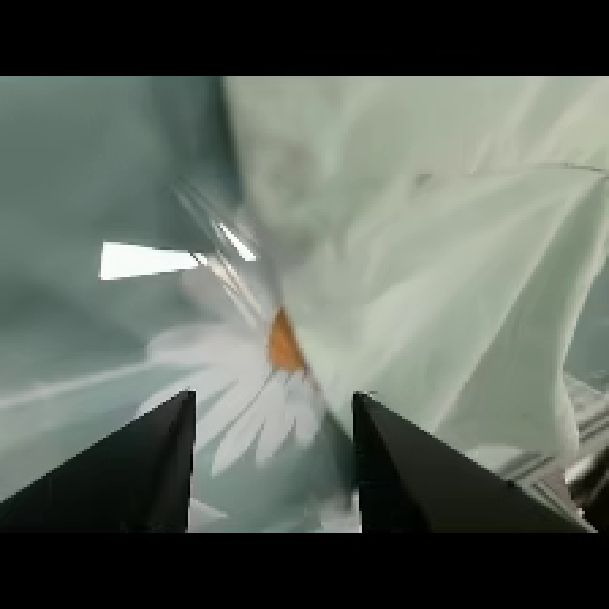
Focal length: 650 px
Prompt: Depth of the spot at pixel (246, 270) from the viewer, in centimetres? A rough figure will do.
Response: 17 centimetres

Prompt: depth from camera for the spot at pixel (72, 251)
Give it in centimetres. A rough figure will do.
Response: 14 centimetres

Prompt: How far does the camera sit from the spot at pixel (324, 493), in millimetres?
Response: 285 millimetres

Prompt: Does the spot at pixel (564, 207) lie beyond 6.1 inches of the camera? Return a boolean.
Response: true

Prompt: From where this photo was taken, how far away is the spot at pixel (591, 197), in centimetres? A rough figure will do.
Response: 28 centimetres

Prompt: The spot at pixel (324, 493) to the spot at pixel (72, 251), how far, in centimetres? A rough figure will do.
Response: 18 centimetres

